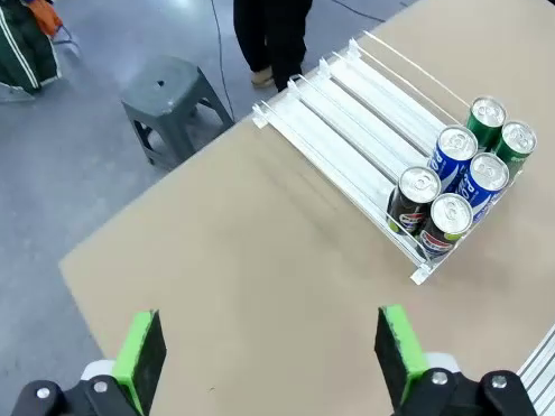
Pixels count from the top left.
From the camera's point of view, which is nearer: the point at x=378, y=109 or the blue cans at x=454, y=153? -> the blue cans at x=454, y=153
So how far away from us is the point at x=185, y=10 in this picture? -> 214.7 cm
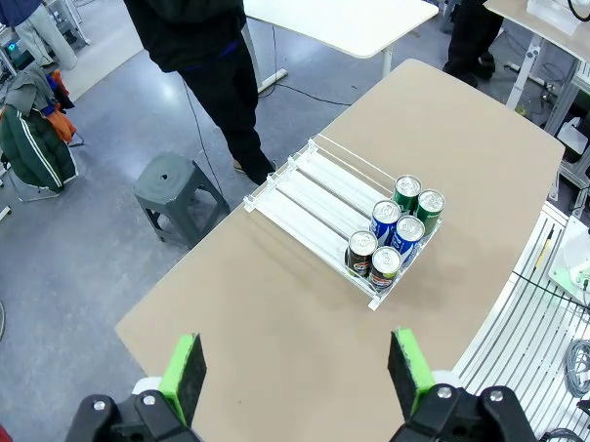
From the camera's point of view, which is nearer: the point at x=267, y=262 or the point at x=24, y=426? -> the point at x=267, y=262
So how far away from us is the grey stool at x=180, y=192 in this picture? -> 145.4 cm
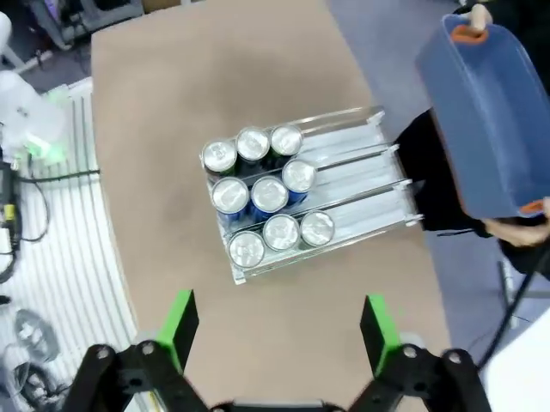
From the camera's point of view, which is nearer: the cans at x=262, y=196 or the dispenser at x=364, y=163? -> the cans
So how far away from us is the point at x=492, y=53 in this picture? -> 36.2 cm
